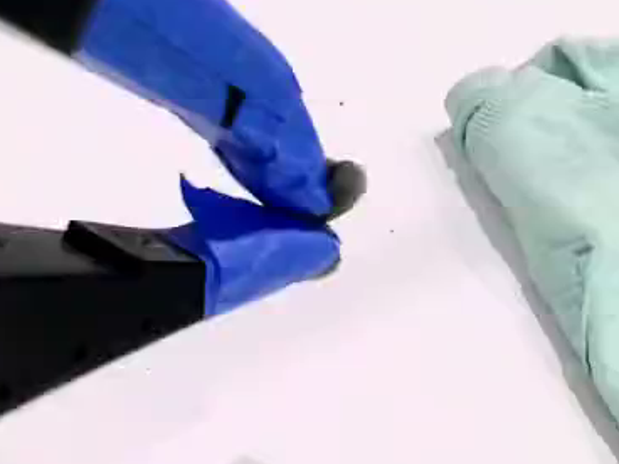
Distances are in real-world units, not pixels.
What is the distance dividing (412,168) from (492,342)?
99mm

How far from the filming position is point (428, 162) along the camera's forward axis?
0.843 ft

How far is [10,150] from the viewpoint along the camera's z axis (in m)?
0.30

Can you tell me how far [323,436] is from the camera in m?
0.15

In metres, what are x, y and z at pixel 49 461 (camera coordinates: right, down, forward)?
(-0.053, 0.053, 0.160)

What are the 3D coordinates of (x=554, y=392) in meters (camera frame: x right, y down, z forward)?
(0.054, 0.039, 0.155)

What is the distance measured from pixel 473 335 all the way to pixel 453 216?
6.0 cm

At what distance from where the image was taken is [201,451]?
156mm

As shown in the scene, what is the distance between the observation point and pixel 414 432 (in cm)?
15.1

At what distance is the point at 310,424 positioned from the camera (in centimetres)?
15.7

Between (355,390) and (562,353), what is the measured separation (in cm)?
5.0

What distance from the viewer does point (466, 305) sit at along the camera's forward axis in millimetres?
185

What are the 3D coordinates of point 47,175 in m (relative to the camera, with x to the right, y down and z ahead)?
(-0.093, -0.022, 0.280)

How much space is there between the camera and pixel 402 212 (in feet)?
0.75

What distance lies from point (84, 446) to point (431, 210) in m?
0.12

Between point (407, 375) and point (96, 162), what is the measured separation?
17.0 cm

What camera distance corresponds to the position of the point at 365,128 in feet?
0.95

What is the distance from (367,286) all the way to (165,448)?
2.71 inches
